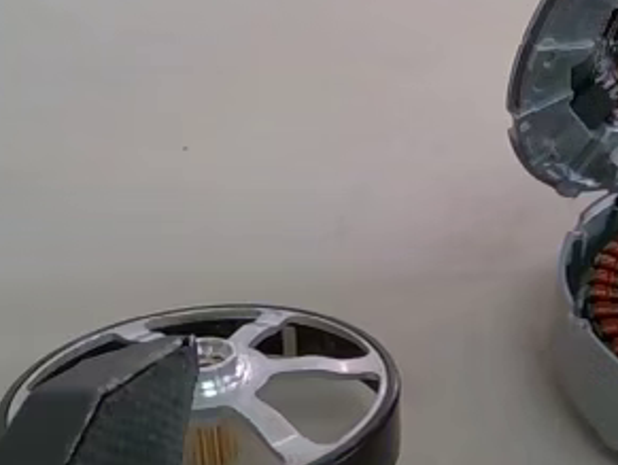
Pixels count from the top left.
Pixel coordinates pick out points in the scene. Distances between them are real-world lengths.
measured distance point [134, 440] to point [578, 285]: 15.3 cm
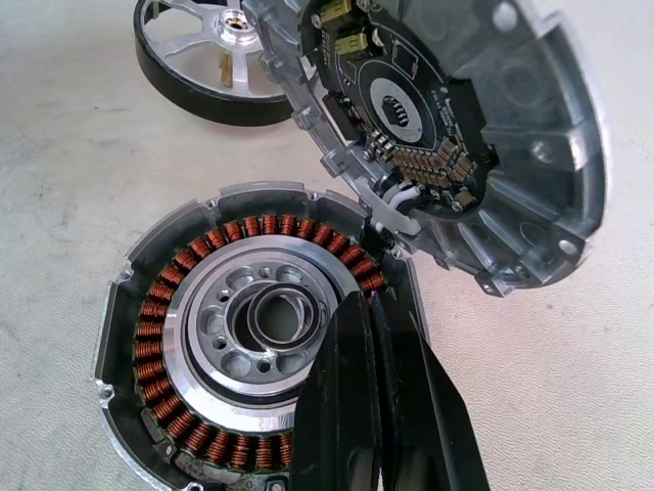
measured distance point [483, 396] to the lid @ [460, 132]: 9.2 cm
